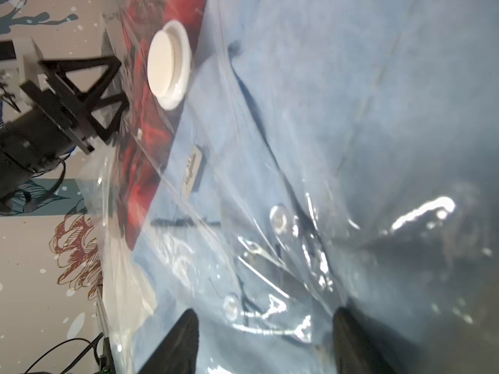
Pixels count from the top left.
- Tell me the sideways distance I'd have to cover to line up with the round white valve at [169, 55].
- Left: 6.7 centimeters.
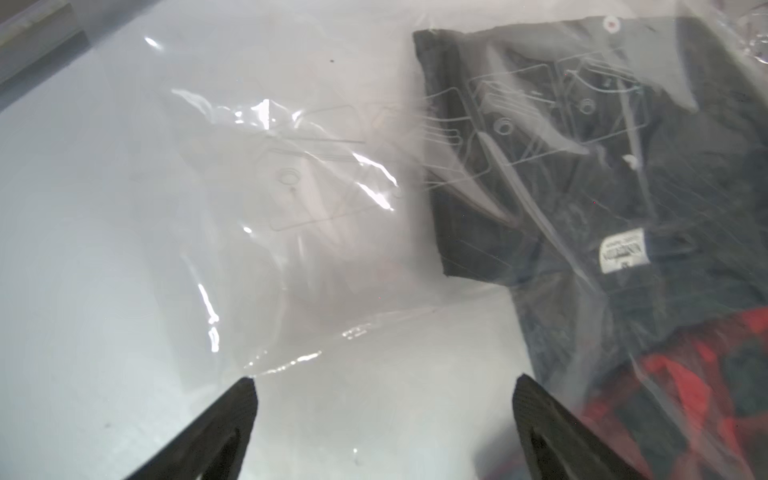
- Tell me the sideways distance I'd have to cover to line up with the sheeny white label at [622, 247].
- Right: 14.1 centimeters.
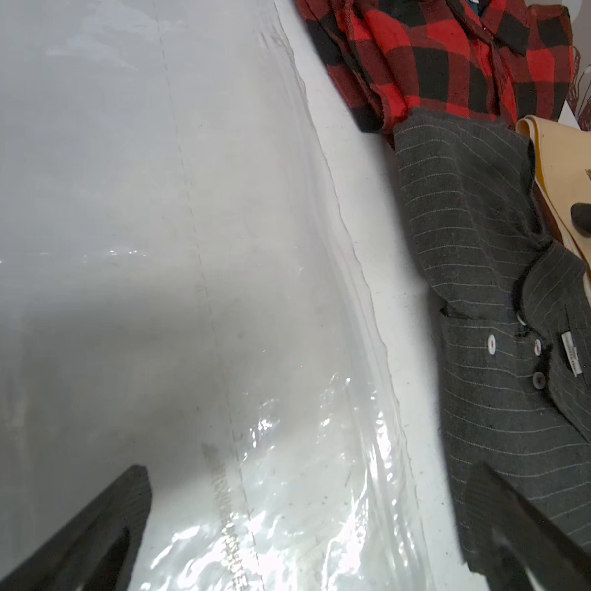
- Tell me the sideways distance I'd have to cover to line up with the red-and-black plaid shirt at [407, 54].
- Right: 7.8 centimeters.
